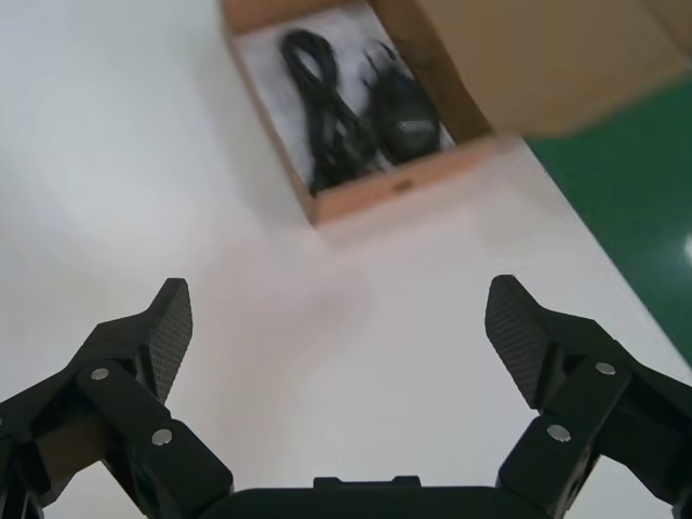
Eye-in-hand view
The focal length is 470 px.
Operator: What's the depth to the surface at (447,76)? A rough figure will do.
Robot: 45 centimeters
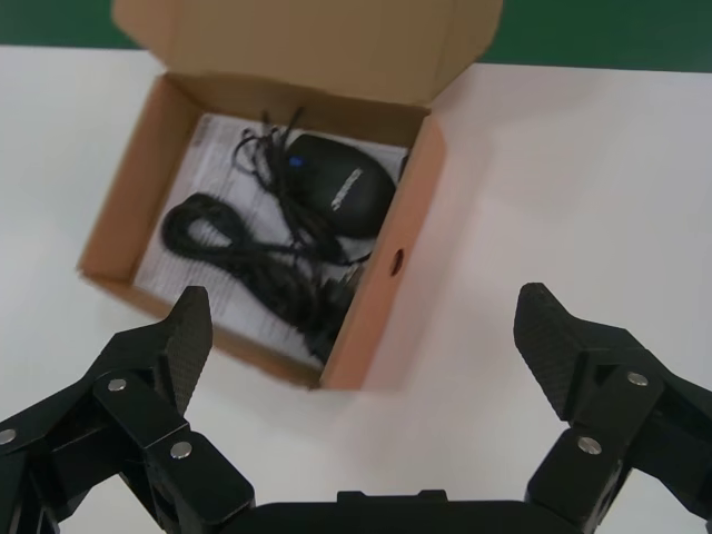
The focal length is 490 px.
Operator: What's the depth to the surface at (354,240)? A rough figure will do.
Robot: 36 centimeters
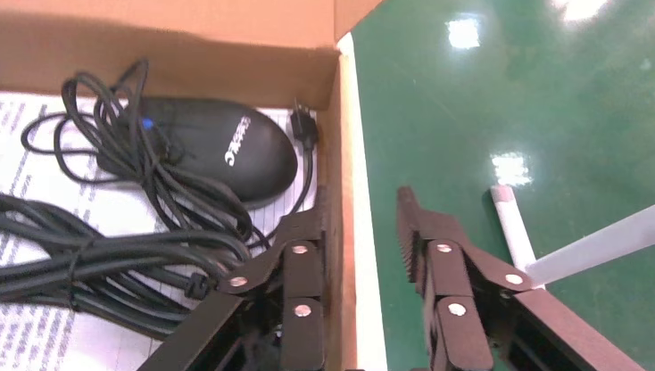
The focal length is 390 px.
Operator: What's the depth to the surface at (615,295)? A rough figure will do.
Robot: 97 centimeters
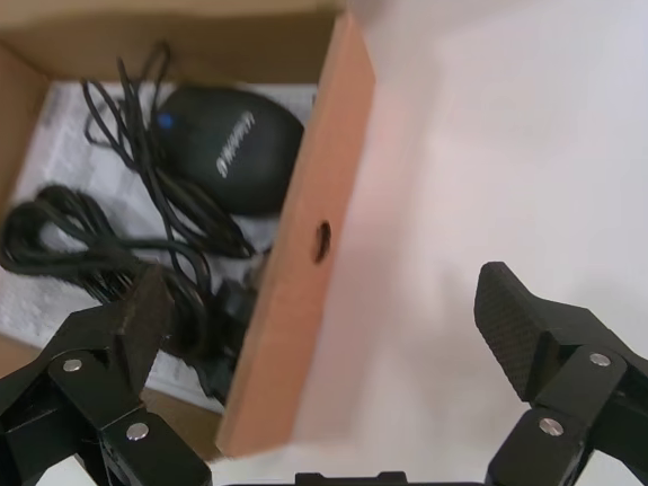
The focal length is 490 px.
Operator: What's the depth to the surface at (525,219)? A rough figure will do.
Robot: 21 centimeters
